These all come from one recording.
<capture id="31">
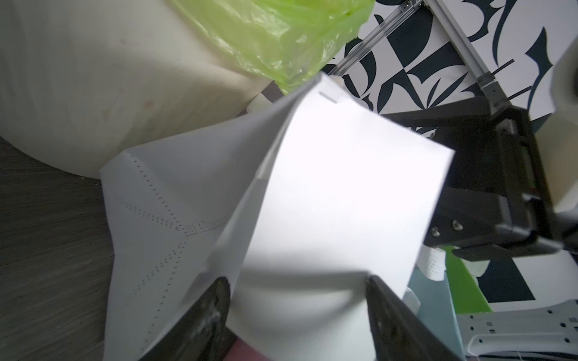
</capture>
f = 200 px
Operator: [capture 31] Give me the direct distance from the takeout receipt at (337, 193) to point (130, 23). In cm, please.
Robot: 11.1 centimetres
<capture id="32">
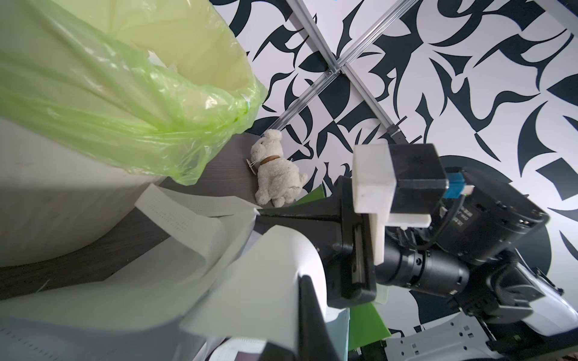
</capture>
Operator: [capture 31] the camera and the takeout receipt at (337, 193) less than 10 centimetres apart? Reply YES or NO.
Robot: YES
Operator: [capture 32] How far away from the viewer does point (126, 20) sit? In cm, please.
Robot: 27.0 centimetres
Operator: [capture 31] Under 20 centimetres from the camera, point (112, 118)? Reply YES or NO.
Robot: YES
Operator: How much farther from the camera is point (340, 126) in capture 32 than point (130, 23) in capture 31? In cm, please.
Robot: 74.7 centimetres
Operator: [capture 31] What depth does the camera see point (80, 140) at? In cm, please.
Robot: 15.5 centimetres
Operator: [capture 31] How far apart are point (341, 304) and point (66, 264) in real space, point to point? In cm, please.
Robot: 24.3 centimetres
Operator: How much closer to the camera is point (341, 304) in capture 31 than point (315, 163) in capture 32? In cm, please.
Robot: 79.0 centimetres
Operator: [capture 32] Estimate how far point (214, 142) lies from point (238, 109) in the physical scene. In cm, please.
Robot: 3.5 centimetres
